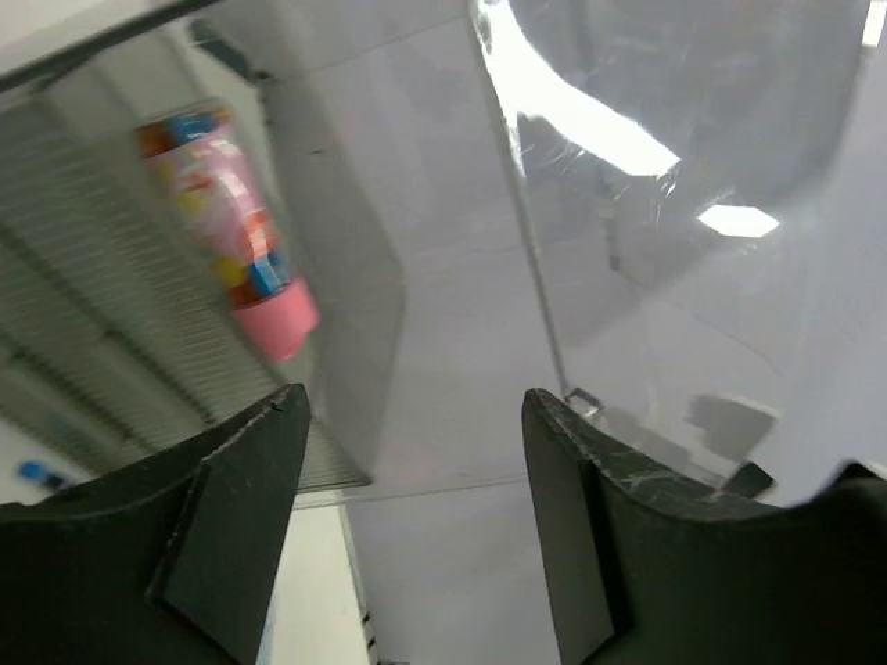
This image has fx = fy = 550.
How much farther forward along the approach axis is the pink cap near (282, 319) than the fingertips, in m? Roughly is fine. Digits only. 0.10
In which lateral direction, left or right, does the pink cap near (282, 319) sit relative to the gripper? left
